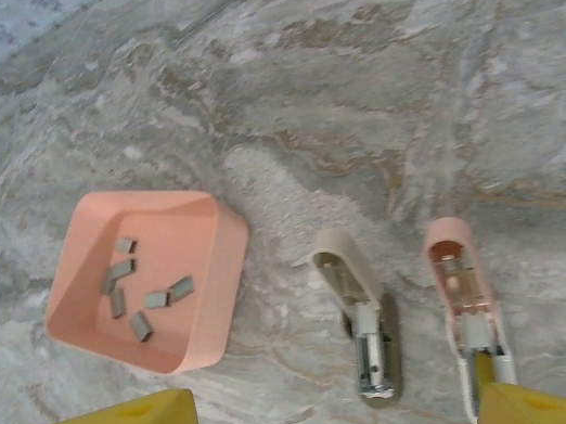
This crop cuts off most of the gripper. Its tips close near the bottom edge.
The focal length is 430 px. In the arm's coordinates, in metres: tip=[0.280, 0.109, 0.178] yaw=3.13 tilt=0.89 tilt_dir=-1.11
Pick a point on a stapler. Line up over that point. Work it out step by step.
Stapler: pixel (477, 338)
Where the gripper would land: (484, 392)
Gap right in the image ≈ 0.004 m
Gap up in the image ≈ 0.026 m
Image right, in the arm's axes = (cos(yaw), sin(yaw)) = (cos(3.13), sin(3.13)) = (-1.000, 0.012)
Image up, in the arm's axes = (-sin(yaw), cos(yaw)) = (-0.012, -1.000)
Move = gap right · image right + gap up · image up = 0.004 · (-1.000, 0.012) + 0.026 · (-0.012, -1.000) = (-0.004, -0.026) m
Goal = tip + move = (0.280, 0.109) + (-0.004, -0.026) = (0.276, 0.083) m
Length of the move = √((-0.004)² + (-0.026)²) = 0.026 m
Lined up already (within 0.02 m)? 0.026 ≥ 0.02, so no
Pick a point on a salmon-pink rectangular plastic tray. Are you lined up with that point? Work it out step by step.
Salmon-pink rectangular plastic tray: pixel (188, 235)
Where the gripper would land: (484, 392)
Gap right in the image ≈ -0.228 m
Gap up in the image ≈ 0.130 m
Image right, in the arm's axes = (cos(yaw), sin(yaw)) = (cos(3.13), sin(3.13)) = (-1.000, 0.012)
Image up, in the arm's axes = (-sin(yaw), cos(yaw)) = (-0.012, -1.000)
Move = gap right · image right + gap up · image up = -0.228 · (-1.000, 0.012) + 0.130 · (-0.012, -1.000) = (0.226, -0.133) m
Goal = tip + move = (0.280, 0.109) + (0.226, -0.133) = (0.506, -0.024) m
Length of the move = √(0.226² + (-0.133)²) = 0.262 m
Lined up (within 0.02 m)? 0.262 ≥ 0.02, so no
